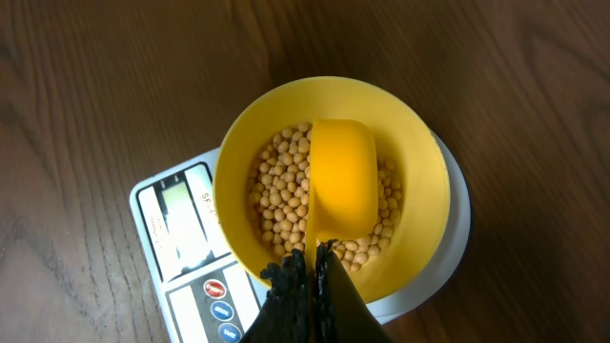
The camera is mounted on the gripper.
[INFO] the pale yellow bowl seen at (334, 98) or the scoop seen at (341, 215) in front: scoop
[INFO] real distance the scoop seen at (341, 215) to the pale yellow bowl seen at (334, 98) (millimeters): 75
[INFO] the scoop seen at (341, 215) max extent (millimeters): 59
